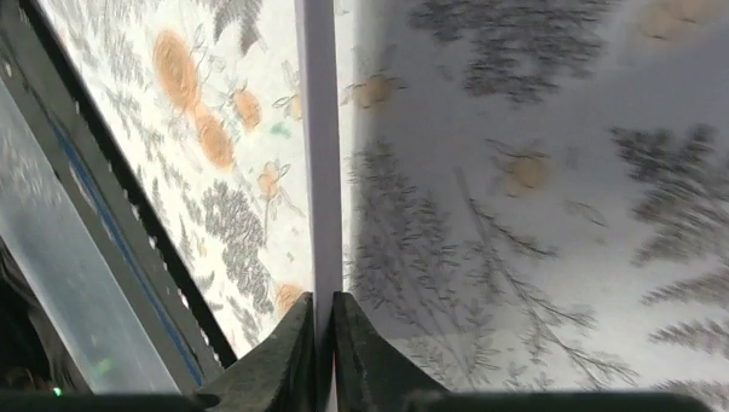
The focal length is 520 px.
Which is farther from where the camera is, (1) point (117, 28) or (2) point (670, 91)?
(1) point (117, 28)

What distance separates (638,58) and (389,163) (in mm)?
90

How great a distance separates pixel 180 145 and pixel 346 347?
0.751 feet

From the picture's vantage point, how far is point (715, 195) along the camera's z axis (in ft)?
0.442

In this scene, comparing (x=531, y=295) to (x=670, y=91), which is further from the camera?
(x=531, y=295)

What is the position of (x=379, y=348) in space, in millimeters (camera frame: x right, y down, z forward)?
(3, 27, 98)

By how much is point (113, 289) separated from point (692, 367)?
1.597 feet

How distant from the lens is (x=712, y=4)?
4.78 inches

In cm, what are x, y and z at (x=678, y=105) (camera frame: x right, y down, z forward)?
(7.6, -2.4, 13.3)

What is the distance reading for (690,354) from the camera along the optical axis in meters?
0.154

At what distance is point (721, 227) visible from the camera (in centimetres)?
13.7

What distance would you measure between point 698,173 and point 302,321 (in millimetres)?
104

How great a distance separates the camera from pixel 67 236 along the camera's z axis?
530 mm

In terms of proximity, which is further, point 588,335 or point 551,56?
point 588,335

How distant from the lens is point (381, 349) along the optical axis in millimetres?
98

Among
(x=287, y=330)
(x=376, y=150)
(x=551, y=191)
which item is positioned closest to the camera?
(x=287, y=330)

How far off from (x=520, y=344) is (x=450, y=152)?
7.6 centimetres

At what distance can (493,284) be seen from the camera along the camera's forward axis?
0.624ft

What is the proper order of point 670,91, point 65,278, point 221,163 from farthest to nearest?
point 65,278, point 221,163, point 670,91

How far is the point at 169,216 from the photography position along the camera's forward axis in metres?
0.347

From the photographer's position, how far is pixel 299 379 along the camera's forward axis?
10.4 centimetres

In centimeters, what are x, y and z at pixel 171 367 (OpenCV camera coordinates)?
(-18.1, 15.1, 46.8)

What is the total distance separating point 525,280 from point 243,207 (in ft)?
0.518
